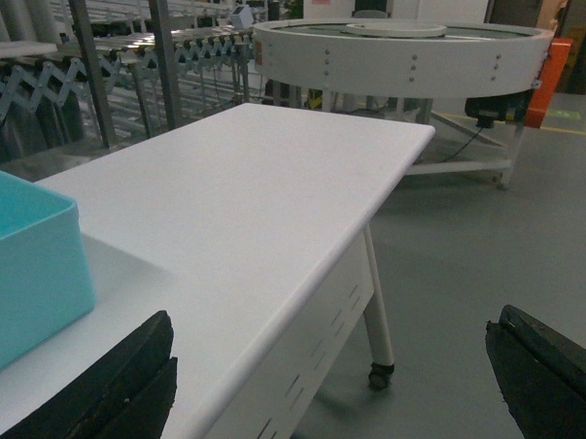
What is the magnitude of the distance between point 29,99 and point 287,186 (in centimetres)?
139.0

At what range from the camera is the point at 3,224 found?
0.429 m

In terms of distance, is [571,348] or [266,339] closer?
[571,348]

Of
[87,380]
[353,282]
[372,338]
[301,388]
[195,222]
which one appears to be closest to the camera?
[87,380]

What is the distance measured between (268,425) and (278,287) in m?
0.356

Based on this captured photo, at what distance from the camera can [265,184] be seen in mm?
601

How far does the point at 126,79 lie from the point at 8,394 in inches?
72.42

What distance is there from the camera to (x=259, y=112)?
950 millimetres

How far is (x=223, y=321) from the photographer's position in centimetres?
34.4

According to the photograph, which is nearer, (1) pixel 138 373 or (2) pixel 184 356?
(1) pixel 138 373

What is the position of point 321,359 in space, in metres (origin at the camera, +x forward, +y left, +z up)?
(0.763, -0.055, -0.276)

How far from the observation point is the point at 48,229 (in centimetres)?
29.7

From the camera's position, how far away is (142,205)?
1.783ft

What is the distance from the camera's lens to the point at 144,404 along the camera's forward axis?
8.4 centimetres

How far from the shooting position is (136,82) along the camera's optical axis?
185.3 centimetres

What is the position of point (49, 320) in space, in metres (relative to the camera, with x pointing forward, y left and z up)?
(0.323, 0.200, -0.083)

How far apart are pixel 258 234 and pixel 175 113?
3.076ft

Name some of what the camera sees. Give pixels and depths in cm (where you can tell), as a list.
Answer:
- turquoise blue box (25, 271)
- white table (244, 193): 57.1 cm
